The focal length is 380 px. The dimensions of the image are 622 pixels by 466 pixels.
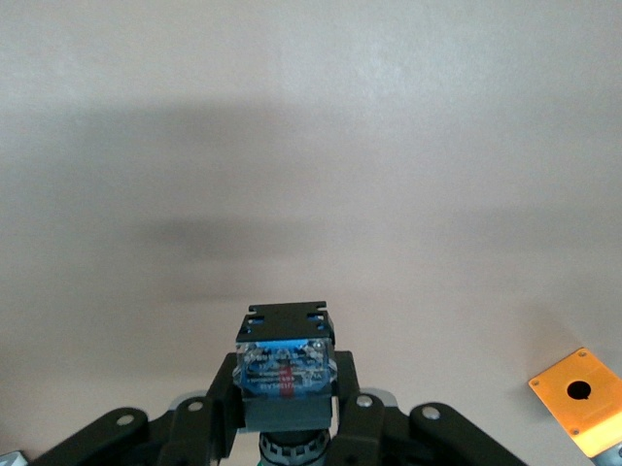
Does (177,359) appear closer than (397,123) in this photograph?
No

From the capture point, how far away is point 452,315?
37.7 cm

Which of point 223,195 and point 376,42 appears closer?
point 376,42

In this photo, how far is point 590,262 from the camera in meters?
0.360

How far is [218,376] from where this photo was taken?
0.137 metres

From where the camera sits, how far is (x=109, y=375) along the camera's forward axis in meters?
0.393

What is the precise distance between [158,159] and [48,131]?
3.59 inches

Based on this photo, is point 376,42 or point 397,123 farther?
point 397,123

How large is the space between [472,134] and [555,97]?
0.234ft

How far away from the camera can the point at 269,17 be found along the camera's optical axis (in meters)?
0.282

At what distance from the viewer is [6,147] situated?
310 millimetres

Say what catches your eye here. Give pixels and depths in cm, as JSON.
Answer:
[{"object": "orange square block", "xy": [580, 398], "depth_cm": 36.5}, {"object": "button", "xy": [285, 367], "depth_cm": 12.1}]

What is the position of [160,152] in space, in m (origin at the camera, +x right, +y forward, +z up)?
(-0.128, 0.315, 0.069)

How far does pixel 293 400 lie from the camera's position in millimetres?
123

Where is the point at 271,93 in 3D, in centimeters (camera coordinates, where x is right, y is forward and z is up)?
(-3.4, 30.1, 11.3)

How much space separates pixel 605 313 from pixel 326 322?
389mm

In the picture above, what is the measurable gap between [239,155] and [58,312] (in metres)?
0.241

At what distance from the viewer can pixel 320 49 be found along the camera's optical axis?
11.42 inches
